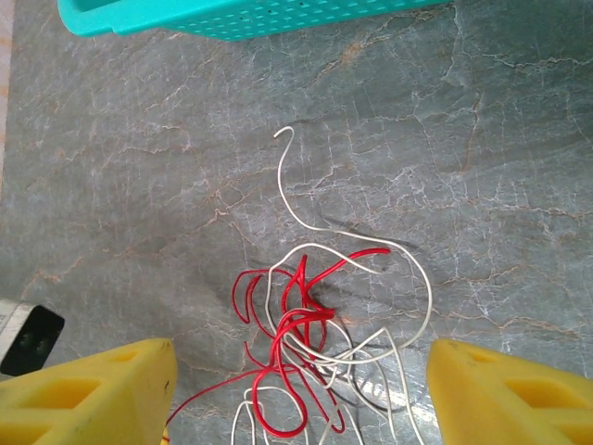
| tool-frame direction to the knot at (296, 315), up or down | Down. |
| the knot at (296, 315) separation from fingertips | 15 cm. |
